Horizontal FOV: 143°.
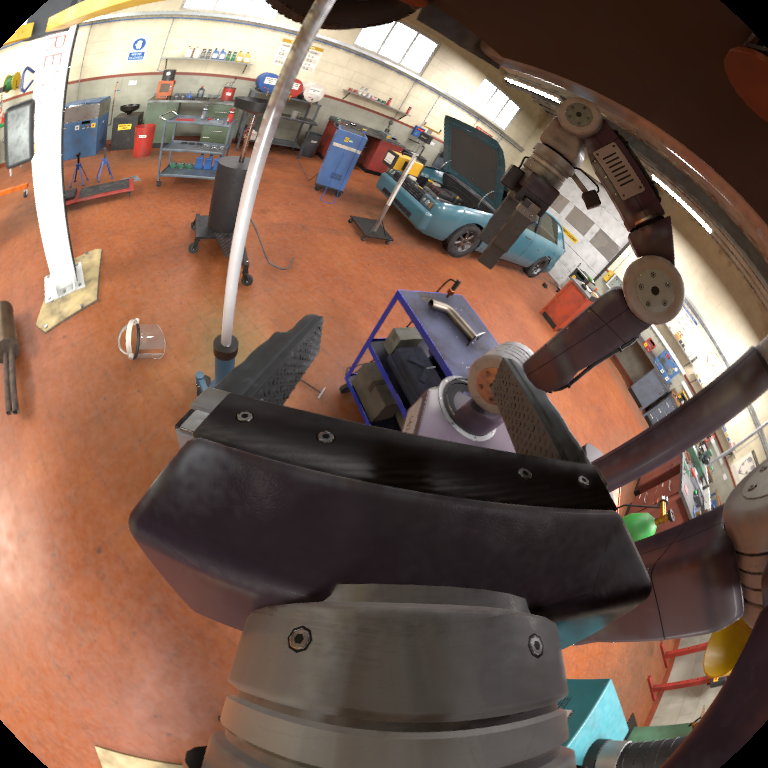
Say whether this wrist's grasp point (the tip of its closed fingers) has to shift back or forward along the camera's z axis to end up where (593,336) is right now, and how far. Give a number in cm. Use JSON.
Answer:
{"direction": "forward", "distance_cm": 16.8}

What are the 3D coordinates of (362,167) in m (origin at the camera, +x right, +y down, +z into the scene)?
(-0.462, -4.651, 5.467)

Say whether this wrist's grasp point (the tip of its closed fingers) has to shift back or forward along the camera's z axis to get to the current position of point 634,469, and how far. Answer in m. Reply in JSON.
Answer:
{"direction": "forward", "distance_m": 0.094}

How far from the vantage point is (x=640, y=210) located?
247 millimetres

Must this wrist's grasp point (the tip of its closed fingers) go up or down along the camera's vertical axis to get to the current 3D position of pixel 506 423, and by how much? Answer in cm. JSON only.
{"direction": "down", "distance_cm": 3.9}

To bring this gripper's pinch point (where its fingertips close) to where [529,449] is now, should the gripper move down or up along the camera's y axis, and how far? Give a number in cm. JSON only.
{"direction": "down", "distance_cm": 4.7}

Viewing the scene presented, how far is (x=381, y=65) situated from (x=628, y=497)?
330.81 inches

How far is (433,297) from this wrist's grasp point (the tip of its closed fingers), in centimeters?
142.5

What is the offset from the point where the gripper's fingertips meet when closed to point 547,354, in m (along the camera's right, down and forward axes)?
(0.223, -0.025, 0.221)

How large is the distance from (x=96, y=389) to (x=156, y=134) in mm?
4743

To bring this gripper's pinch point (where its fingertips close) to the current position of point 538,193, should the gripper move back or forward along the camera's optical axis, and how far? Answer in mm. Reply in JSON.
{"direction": "forward", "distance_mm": 132}

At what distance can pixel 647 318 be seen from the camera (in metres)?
0.282

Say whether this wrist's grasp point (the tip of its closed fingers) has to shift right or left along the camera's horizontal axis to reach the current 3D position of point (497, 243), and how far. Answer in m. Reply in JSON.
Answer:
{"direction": "right", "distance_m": 0.139}

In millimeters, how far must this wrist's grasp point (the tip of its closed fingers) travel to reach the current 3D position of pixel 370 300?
2658

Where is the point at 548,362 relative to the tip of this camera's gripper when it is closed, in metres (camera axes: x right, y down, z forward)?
(0.226, -0.013, 0.224)

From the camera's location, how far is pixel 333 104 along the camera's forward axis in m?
4.188

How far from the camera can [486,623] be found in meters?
0.030

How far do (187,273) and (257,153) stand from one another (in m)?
2.049

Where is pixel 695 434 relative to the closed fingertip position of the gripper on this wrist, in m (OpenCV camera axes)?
(0.330, 0.074, 0.028)

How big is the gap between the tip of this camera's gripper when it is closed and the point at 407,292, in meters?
1.326
